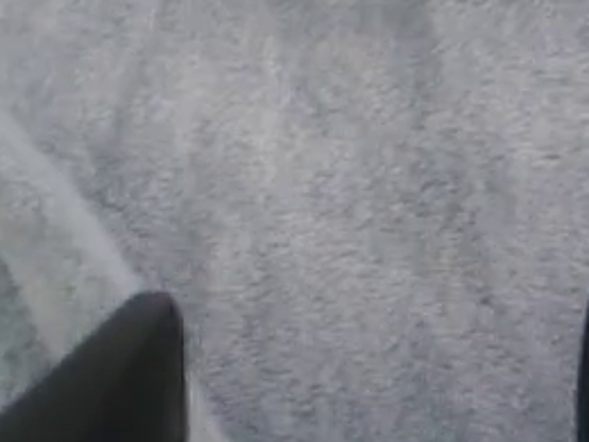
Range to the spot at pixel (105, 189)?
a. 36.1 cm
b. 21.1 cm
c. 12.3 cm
b

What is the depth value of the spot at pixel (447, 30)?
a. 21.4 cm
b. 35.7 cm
a

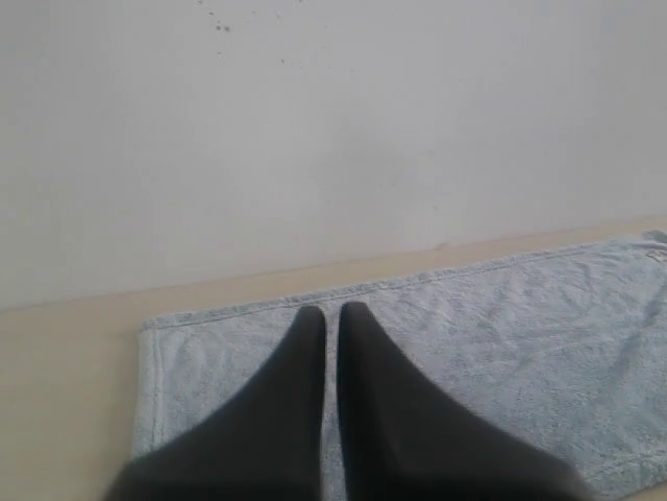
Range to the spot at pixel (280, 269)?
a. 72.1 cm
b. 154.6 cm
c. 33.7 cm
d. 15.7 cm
a

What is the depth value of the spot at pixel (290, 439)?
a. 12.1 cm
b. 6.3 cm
b

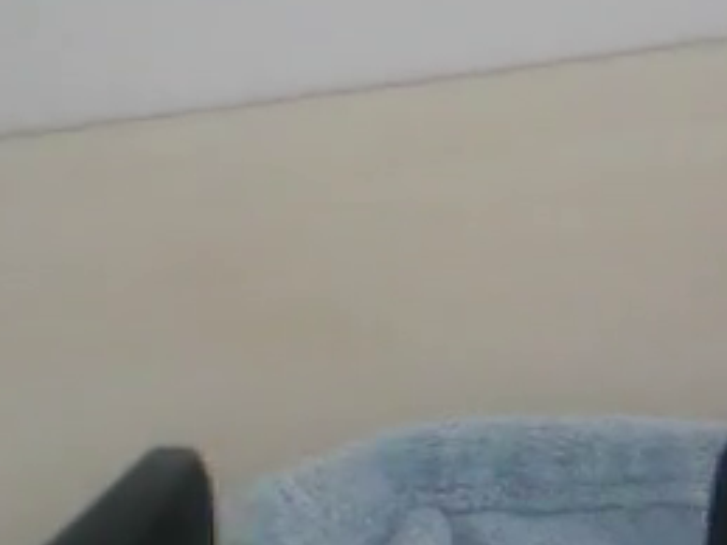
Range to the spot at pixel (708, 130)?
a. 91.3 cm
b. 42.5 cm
b

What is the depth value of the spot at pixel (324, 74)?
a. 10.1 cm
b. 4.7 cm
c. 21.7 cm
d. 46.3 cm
d

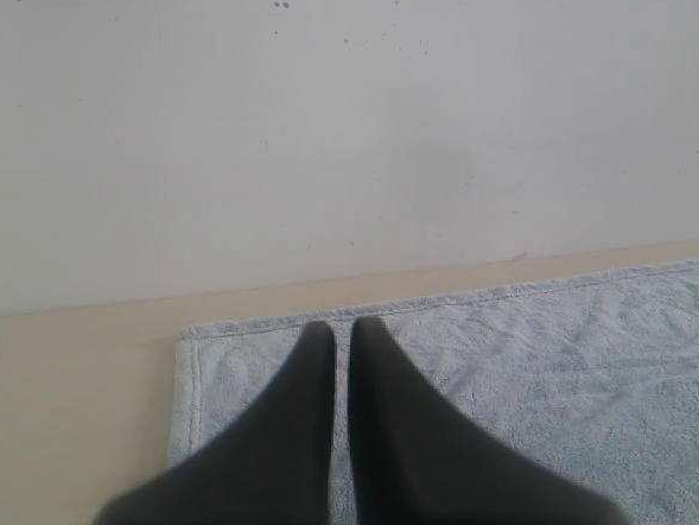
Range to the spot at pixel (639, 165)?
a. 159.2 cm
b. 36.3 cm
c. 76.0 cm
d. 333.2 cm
c

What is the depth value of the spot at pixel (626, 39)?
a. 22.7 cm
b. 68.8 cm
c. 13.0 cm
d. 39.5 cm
b

